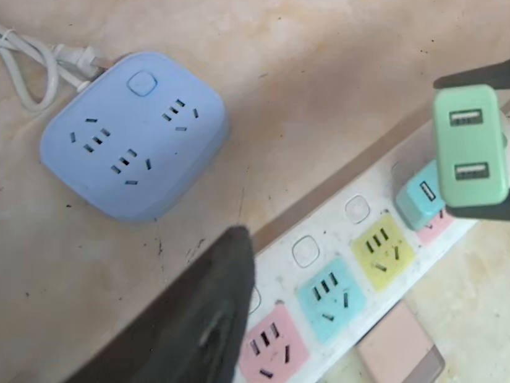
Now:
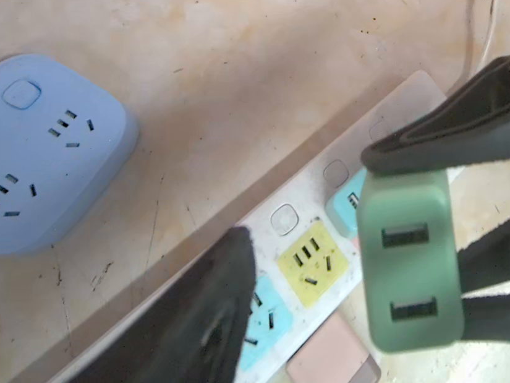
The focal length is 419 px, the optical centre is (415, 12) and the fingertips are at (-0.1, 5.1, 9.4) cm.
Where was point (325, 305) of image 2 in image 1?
[393, 291]
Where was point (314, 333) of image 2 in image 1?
[383, 317]
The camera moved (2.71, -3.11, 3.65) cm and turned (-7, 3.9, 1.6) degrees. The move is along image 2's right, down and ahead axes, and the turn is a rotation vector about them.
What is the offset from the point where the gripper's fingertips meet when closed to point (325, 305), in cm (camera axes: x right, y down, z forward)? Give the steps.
Match in image 1: (393, 291)
Lens distortion: small
Corrected for the turn = (393, 291) rotated by (7, -3.9, -1.6) degrees = (373, 224)
Parallax in y = 224 - 305 = -81 px
Pixels from centre = 224 - 12 = 212 px
Depth = (focal length × move down - pixels from centre × move ahead) / parallax = (419 × (-3.11) - 212 × 3.65) / (-81) = (-1303.09 - 773.8) / (-81) = -2076.89 / (-81) = 25.6 cm
Right of the camera ≈ -5.6 cm
Down from the camera ≈ 16.8 cm
Offset = (right, down, depth) - fingertips = (-5.6, 16.8, 25.6) - (-0.1, 5.1, 9.4) = (-5.5, 11.7, 16.2) cm
Between the fingers? no
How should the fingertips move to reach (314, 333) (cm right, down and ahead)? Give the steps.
Match in image 1: (383, 317)
Lens distortion: small
Corrected for the turn = (383, 317) rotated by (7, -3.9, -1.6) degrees = (365, 247)
Parallax in y = 247 - 333 = -86 px
Pixels from centre = 247 - 12 = 235 px
Depth = (focal length × move down - pixels from centre × move ahead) / parallax = (419 × (-3.11) - 235 × 3.65) / (-86) = (-1303.09 - 857.75) / (-86) = -2160.84 / (-86) = 25.1 cm
Right of the camera ≈ -6.1 cm
Down from the camera ≈ 18.0 cm
Offset = (right, down, depth) - fingertips = (-6.1, 18.0, 25.1) - (-0.1, 5.1, 9.4) = (-6.0, 12.9, 15.7) cm
Between the fingers? no
